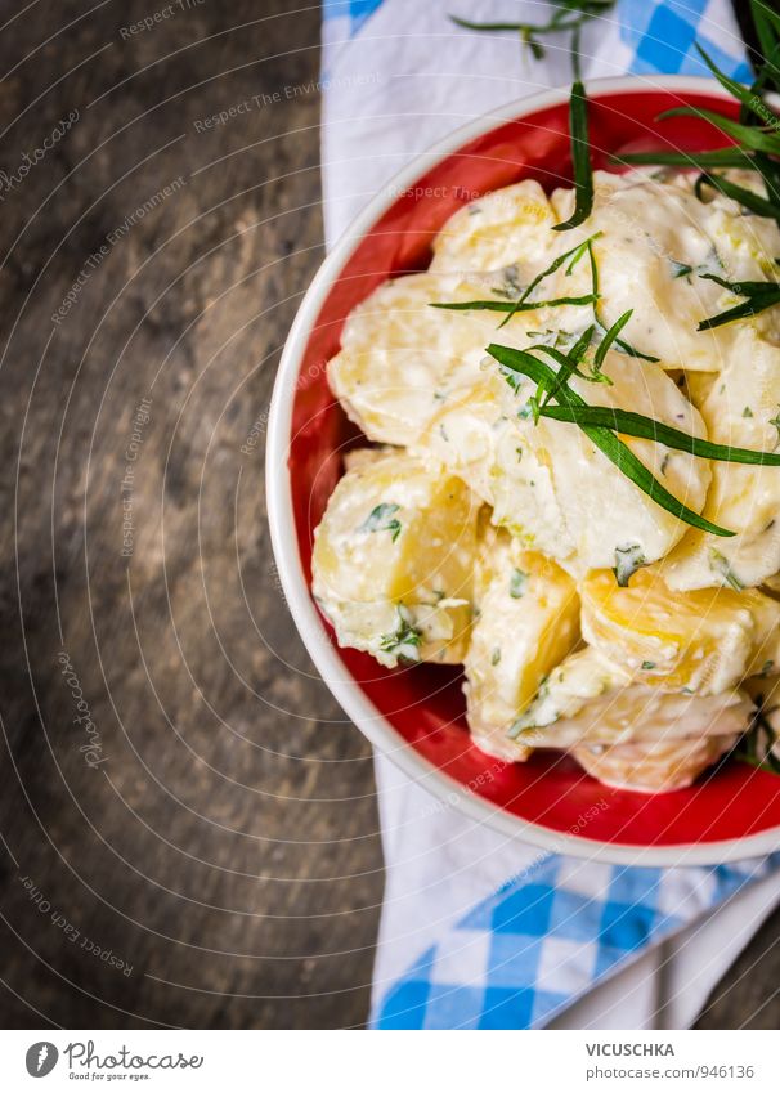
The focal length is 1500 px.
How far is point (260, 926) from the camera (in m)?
0.383
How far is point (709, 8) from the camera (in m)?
0.357
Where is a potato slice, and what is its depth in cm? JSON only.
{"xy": [515, 637], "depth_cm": 30.1}
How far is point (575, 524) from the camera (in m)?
0.285
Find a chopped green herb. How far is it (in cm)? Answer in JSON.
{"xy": [599, 434], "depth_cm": 27.4}
